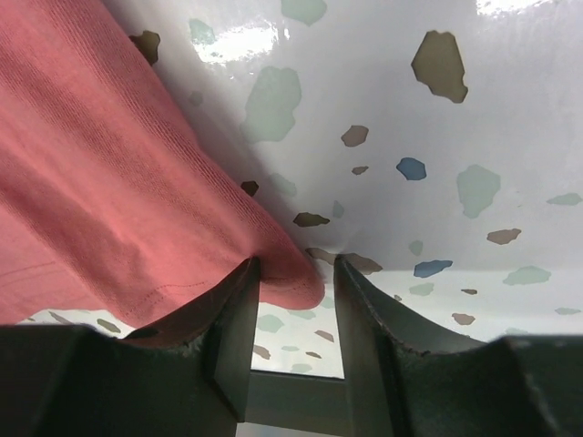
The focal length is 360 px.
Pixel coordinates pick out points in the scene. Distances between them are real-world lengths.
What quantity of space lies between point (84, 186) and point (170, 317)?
7.7 centimetres

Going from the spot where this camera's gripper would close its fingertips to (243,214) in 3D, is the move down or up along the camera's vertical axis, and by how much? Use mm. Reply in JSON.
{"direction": "up", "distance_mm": 21}

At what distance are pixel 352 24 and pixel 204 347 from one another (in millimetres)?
79

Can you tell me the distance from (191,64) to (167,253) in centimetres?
8.4

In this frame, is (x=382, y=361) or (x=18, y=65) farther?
(x=18, y=65)

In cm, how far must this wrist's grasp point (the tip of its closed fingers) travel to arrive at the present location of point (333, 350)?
8.5

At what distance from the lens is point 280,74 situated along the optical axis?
3.79 inches

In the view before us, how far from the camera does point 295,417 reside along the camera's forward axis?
30.3 cm

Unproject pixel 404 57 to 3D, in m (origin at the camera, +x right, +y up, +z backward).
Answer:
(0.026, 0.041, -0.087)

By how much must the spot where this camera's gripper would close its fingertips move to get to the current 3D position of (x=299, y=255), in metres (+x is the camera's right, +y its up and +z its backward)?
(0.002, 0.006, 0.007)

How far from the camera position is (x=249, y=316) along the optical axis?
118 millimetres

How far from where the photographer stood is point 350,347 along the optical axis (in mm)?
104

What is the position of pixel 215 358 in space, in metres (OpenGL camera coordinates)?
(-0.017, -0.027, -0.073)

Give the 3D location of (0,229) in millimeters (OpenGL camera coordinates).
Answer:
(-146, -3, -173)

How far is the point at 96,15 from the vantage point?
9.0 cm

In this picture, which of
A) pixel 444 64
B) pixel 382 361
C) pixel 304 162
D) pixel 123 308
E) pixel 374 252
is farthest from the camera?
pixel 123 308

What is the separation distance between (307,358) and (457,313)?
0.102m

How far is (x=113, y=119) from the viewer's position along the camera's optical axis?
109mm

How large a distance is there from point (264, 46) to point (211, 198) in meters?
0.053

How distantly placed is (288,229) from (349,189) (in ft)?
0.106

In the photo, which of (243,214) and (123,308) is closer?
(243,214)

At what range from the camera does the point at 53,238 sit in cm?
15.1

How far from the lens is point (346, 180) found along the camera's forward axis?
0.118m

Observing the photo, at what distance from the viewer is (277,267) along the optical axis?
14.4 cm

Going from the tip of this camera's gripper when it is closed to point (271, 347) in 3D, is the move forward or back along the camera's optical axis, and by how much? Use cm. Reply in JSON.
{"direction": "forward", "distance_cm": 7.3}

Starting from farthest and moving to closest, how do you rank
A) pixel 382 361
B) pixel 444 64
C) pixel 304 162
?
pixel 304 162 > pixel 444 64 > pixel 382 361
